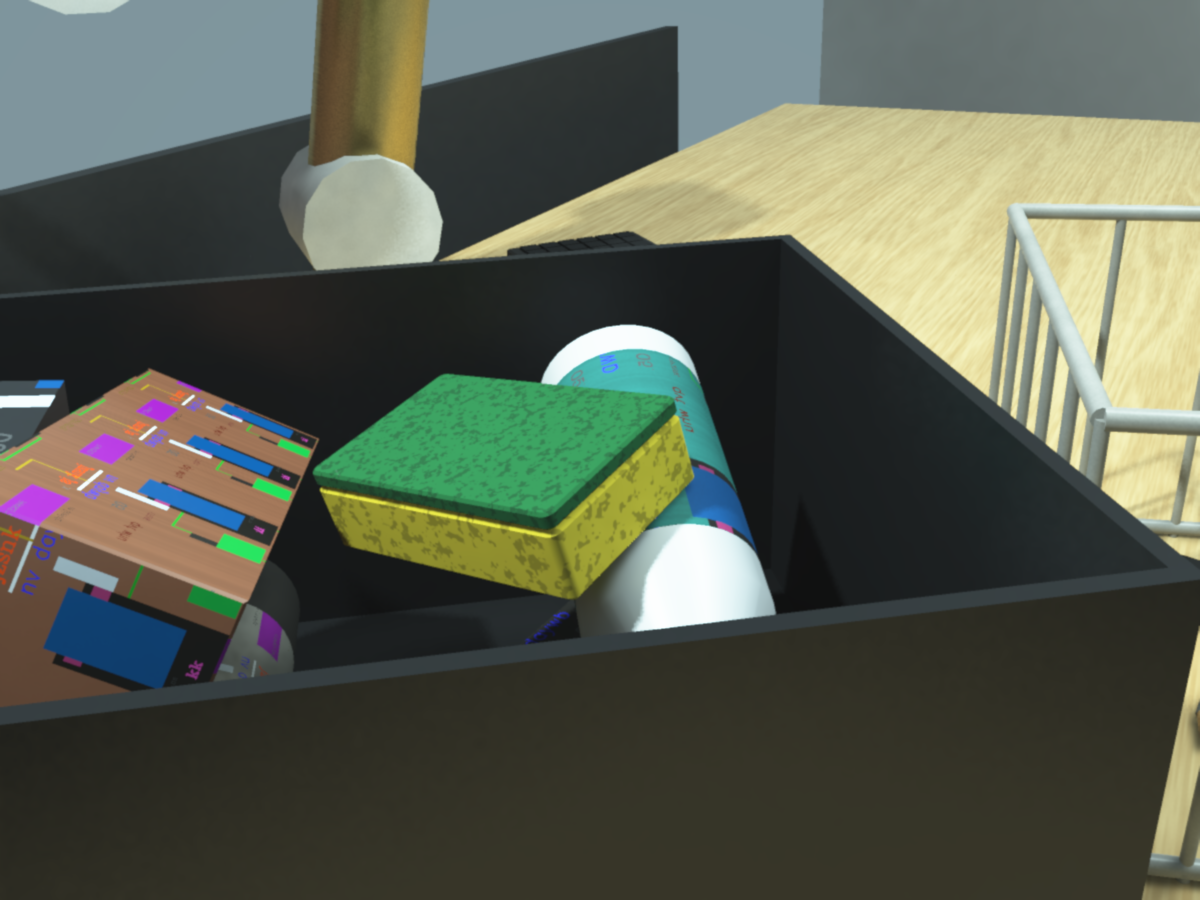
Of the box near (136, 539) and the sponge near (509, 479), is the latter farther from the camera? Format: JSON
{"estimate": true}

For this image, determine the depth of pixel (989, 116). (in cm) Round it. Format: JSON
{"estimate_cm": 174}

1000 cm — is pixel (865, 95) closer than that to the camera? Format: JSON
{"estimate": true}

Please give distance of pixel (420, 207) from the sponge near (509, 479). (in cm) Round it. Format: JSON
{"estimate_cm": 55}

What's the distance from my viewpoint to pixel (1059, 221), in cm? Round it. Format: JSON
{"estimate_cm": 119}

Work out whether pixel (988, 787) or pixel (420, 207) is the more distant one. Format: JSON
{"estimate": "pixel (420, 207)"}

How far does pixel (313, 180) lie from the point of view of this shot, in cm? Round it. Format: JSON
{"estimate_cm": 85}

